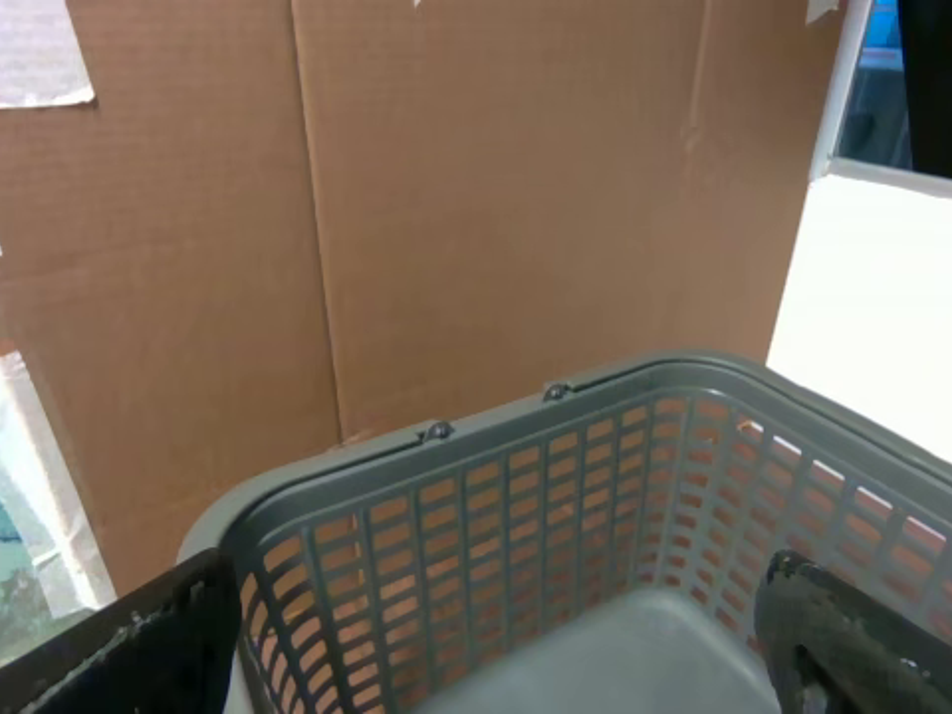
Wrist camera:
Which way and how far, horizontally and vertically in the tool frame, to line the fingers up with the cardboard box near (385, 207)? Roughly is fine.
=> 81 mm to the left and 38 mm down
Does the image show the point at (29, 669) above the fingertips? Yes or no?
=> no
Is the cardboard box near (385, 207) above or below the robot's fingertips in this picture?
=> above
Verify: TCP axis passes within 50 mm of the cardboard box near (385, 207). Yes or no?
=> no
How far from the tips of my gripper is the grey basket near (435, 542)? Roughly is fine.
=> roughly 367 mm
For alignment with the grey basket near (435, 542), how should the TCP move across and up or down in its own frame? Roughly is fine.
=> 41 mm to the left and 239 mm down
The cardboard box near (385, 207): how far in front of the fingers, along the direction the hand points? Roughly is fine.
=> roughly 407 mm
